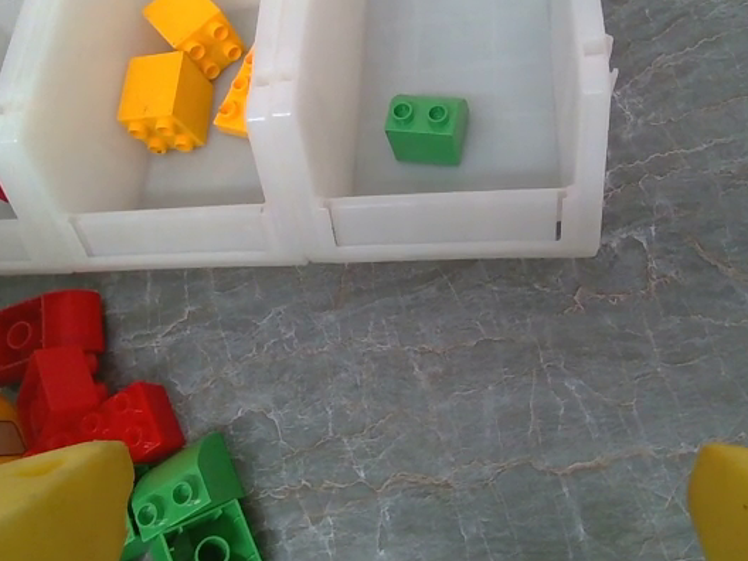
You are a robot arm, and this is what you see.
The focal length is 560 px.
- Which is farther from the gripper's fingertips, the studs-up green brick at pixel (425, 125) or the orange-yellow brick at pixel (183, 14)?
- The orange-yellow brick
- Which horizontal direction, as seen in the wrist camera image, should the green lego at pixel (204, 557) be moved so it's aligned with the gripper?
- Right
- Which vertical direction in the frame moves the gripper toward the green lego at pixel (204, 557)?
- Down
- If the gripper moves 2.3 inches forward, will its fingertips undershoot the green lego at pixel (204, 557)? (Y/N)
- Y
